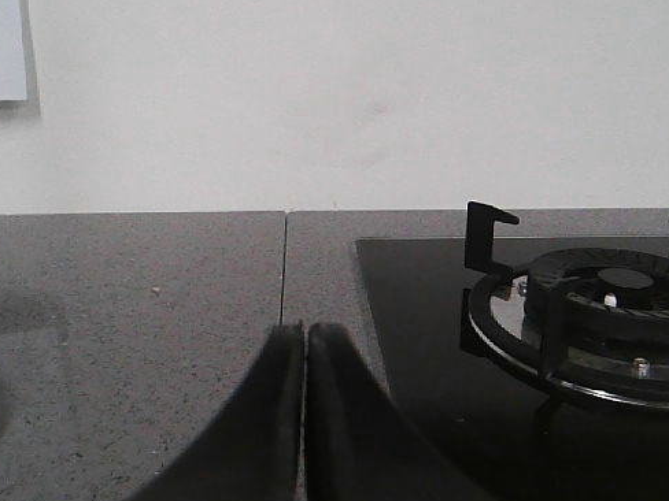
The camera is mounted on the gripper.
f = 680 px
**Question:** Depth to the stove burner seen at (610, 308), please.
**Answer:** Close to 378 millimetres.

**Question:** Tell me how far it is between point (421, 117) and point (499, 122).
**Answer:** They're about 78 millimetres apart.

**Question:** How far is point (499, 122) from where the picture was taken?
**Answer:** I'd say 675 millimetres.

